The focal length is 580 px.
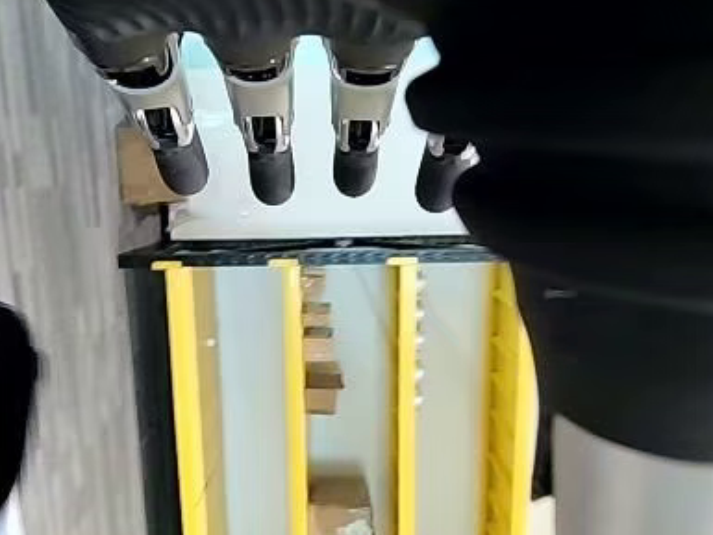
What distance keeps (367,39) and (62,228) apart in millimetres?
1173

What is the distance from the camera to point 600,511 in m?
0.066

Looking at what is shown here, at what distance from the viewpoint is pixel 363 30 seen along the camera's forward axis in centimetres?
9.2

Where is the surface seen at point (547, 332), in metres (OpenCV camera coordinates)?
(0.021, 0.007, 0.066)

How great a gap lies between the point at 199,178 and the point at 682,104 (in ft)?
0.505

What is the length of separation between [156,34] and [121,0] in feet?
0.051

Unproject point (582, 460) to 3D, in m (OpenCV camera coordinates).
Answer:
(0.025, 0.022, 0.066)

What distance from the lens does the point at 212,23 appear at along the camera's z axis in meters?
0.090

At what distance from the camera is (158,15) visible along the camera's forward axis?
0.292 ft

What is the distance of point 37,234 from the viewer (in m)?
1.036

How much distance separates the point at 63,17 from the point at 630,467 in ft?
0.328

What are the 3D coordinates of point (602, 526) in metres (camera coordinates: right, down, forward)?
(0.027, 0.029, 0.066)

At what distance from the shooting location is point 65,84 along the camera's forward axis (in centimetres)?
117.6

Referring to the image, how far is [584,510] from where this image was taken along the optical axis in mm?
67

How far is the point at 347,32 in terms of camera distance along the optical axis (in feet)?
0.304

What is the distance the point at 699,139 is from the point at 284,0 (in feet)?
0.182

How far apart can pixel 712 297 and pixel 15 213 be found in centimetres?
111.4

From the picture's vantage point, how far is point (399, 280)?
1.549 m
